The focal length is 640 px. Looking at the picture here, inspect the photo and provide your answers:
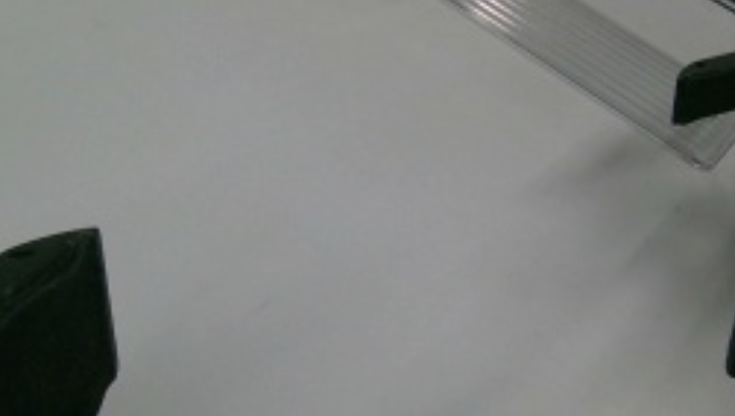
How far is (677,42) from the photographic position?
424 millimetres

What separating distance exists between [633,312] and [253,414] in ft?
0.498

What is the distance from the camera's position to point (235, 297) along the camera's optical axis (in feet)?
0.666

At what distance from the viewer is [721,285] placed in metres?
0.266

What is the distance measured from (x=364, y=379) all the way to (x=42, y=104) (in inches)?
6.28

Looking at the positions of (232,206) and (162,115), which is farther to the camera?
(162,115)

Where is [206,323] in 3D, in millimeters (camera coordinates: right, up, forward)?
(-49, -36, 194)

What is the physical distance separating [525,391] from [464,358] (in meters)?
0.023

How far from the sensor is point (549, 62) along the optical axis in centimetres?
36.1

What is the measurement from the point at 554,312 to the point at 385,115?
11.6 centimetres

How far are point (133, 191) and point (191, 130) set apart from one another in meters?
0.040

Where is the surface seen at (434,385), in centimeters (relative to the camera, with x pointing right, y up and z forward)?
(2.1, -5.6, 19.8)

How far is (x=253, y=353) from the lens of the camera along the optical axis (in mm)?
190

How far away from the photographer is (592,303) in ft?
0.788

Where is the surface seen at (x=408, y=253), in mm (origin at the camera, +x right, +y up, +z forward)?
(15, -17, 235)

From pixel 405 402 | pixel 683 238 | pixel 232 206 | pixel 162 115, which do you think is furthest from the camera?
pixel 683 238

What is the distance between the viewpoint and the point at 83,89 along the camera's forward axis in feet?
0.834

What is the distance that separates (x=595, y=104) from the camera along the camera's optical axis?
0.344 meters

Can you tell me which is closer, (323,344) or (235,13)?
(323,344)

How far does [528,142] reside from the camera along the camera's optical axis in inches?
11.96

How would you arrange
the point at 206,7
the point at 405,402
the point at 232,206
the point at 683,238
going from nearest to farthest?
the point at 405,402 → the point at 232,206 → the point at 683,238 → the point at 206,7

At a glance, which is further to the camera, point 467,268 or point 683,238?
point 683,238

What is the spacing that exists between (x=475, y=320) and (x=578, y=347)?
0.039 m
